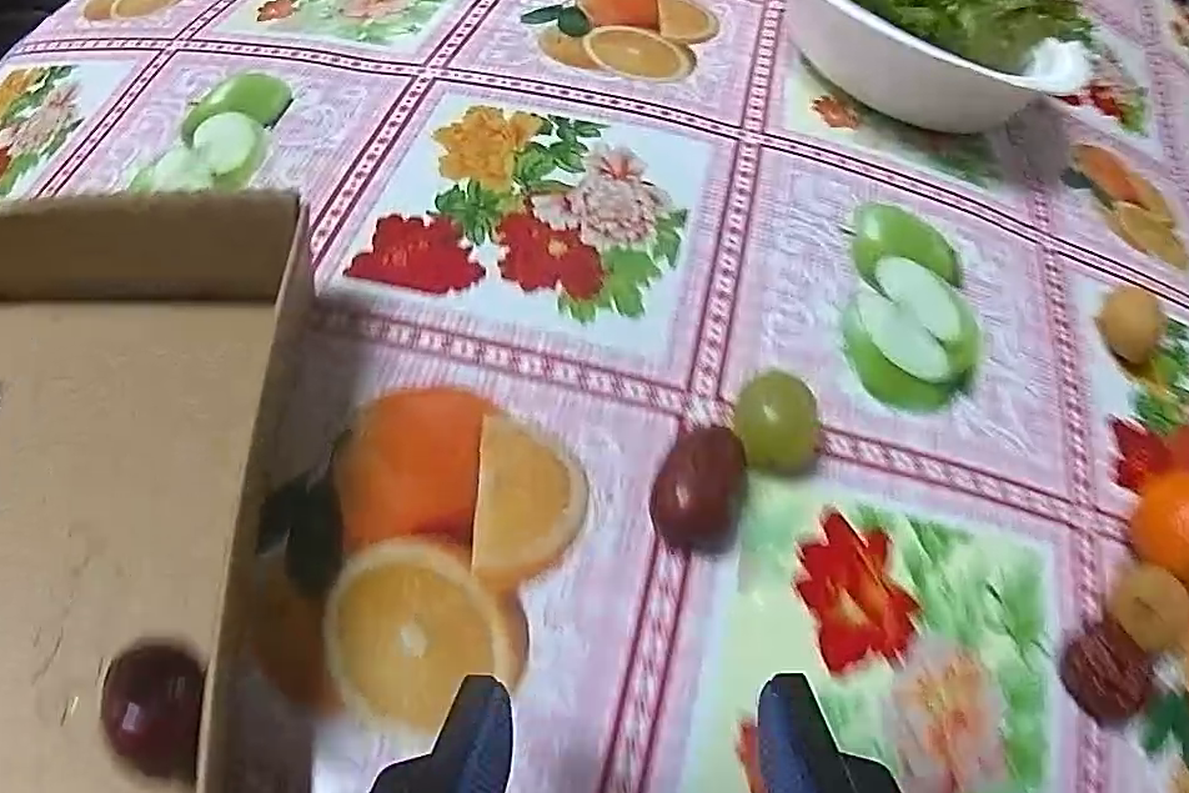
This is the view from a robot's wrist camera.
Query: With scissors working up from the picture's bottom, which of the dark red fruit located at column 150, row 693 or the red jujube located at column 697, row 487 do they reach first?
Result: the dark red fruit
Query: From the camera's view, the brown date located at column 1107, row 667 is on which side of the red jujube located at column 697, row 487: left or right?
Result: right
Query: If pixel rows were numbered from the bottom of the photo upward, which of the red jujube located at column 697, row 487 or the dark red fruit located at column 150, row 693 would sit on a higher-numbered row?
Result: the red jujube
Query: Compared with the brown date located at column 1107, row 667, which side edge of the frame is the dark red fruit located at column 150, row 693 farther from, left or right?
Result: right
